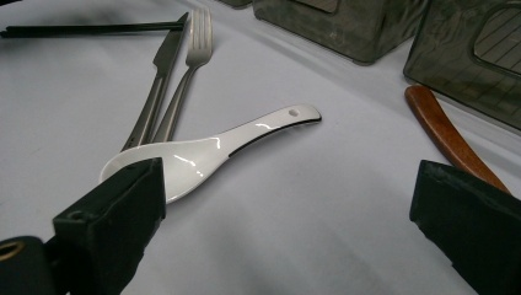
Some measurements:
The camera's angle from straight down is 41°.
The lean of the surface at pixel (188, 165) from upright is 79°.
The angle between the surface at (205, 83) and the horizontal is 0°.
